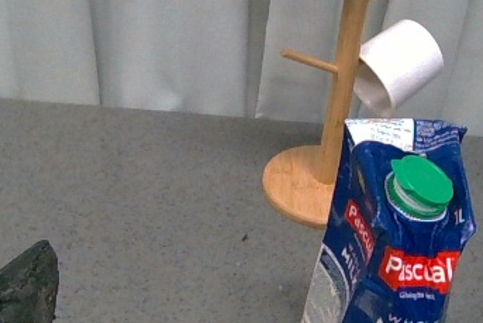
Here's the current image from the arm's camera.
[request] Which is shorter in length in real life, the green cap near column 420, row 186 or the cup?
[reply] green cap
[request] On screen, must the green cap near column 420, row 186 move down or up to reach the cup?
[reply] up
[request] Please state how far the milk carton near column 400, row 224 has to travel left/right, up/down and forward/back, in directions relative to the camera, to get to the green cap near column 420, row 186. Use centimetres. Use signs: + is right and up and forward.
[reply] [0.9, 1.9, -0.3]
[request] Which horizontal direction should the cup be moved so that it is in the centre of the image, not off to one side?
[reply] left
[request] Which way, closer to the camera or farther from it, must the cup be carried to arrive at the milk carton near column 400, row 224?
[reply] closer
